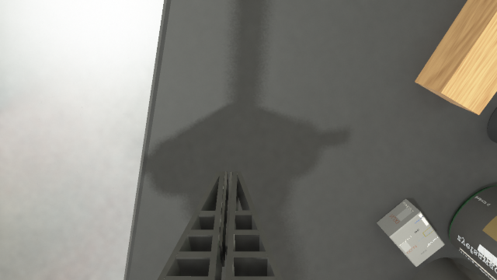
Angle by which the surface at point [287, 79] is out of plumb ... 90 deg
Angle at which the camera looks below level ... 60 deg
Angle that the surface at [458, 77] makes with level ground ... 0 deg
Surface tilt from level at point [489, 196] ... 90 deg
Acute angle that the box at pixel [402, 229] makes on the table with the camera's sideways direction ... 50 deg
